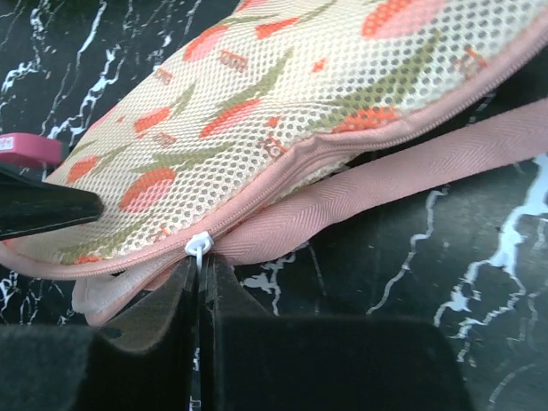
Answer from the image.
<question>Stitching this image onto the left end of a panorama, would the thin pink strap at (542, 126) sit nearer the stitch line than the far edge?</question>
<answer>yes</answer>
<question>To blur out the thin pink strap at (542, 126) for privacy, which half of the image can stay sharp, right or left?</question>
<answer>left</answer>
